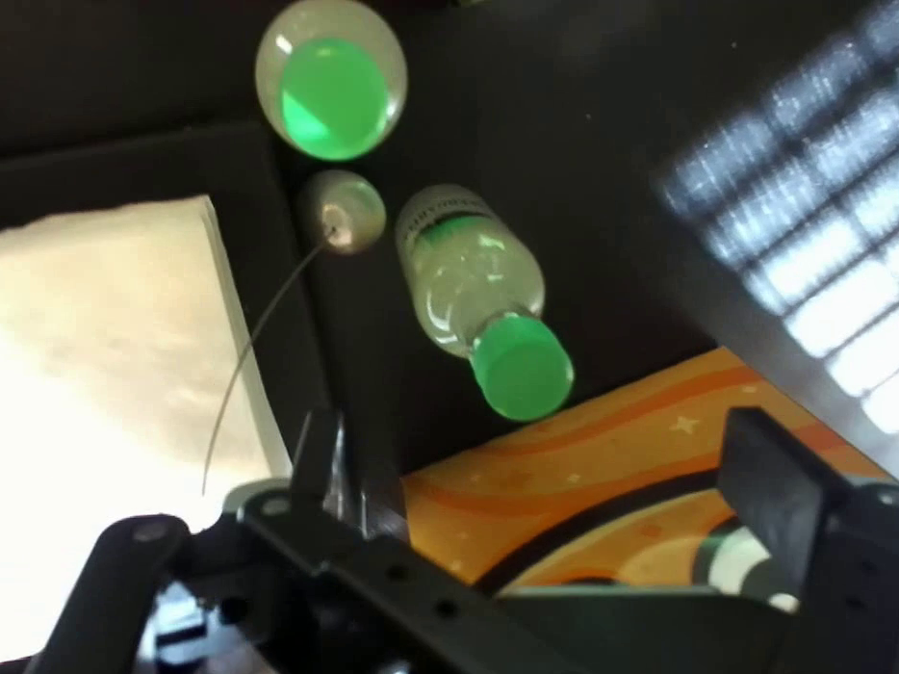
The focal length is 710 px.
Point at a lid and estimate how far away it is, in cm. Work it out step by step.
Location: (521, 362)
Opposite edges: (498, 321), (545, 415)
Size in the image = √((545 − 498)² + (415 − 321)²) = 105 px
True size ≈ 3.0 cm
Depth = focal length × true size / size in the image = 710 × 3.0 / 105 = 20.3 cm
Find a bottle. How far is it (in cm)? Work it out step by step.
Location: (470, 266)
Opposite edges: (420, 324), (543, 283)
Size in the image = √((543 − 420)² + (324 − 283)²) = 130 px
True size ≈ 4.5 cm
Depth = focal length × true size / size in the image = 710 × 4.5 / 130 = 24.6 cm
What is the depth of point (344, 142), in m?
0.165
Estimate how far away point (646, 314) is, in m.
0.375
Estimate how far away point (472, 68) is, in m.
0.314
